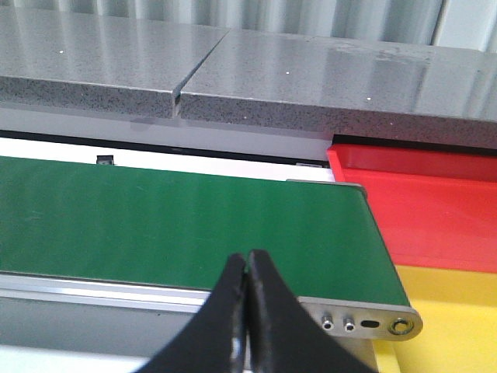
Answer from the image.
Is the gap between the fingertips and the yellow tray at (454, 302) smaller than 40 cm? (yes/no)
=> Yes.
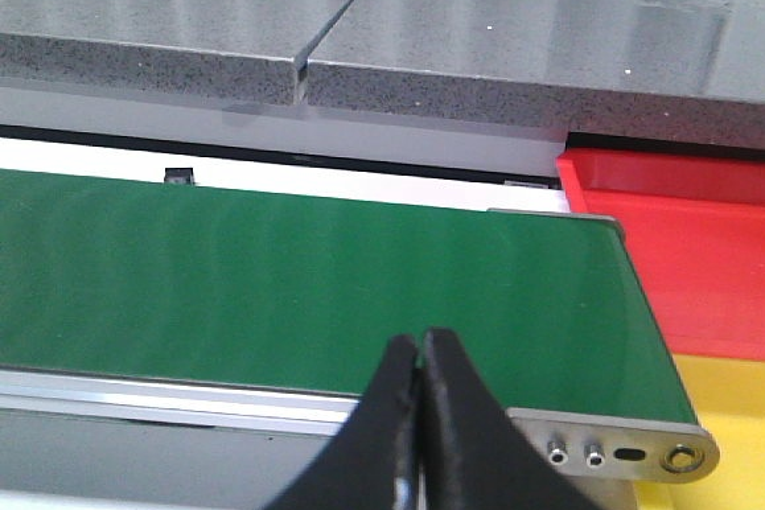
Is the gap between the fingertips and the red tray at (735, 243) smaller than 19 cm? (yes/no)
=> No.
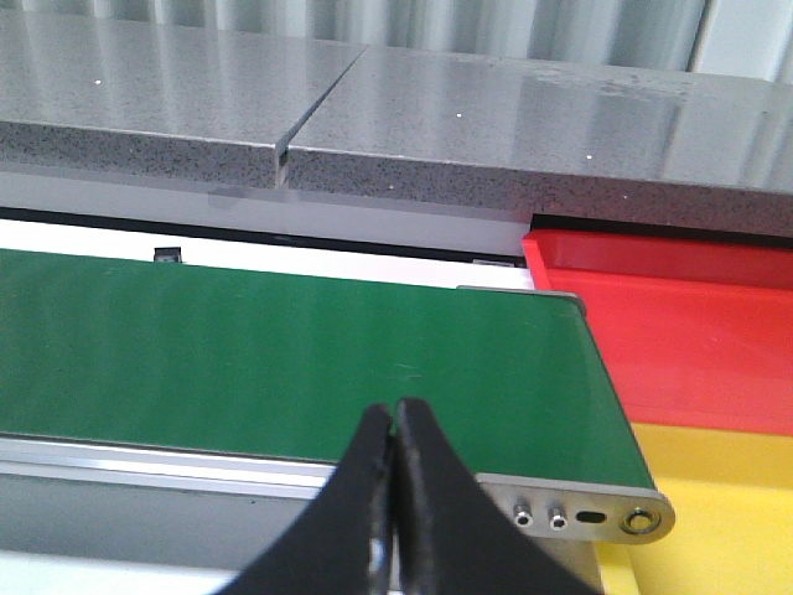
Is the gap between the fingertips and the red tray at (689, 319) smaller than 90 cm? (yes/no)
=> Yes.
